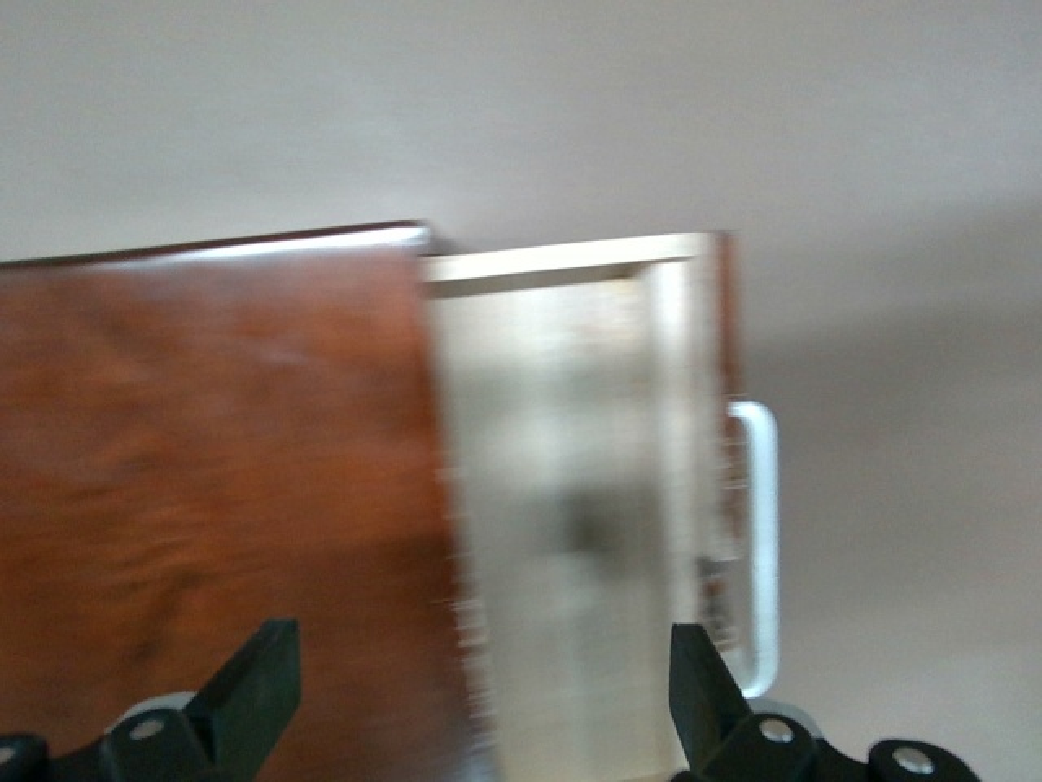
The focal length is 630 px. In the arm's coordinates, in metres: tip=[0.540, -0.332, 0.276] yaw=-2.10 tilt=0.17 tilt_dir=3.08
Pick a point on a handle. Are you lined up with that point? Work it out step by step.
Handle: at (757, 419)
Going straight down, the gripper lands at: (480, 444)
Gap right in the image ~ 0.138 m
Gap up in the image ~ 0.012 m
Image right, in the arm's axes = (cos(yaw), sin(yaw)) = (cos(-2.10), sin(-2.10)) = (-0.505, -0.863)
Image up, in the arm's axes = (-sin(yaw), cos(yaw)) = (0.863, -0.505)
Move = gap right * image right + gap up * image up = 0.138 * (-0.505, -0.863) + 0.012 * (0.863, -0.505) = (-0.059, -0.125) m
New position = tip + move = (0.540, -0.332) + (-0.059, -0.125) = (0.481, -0.457) m
Length of the move = sqrt((-0.059)**2 + (-0.125)**2) = 0.138 m
Lined up (within 0.02 m)? 0.138 >= 0.02, so no
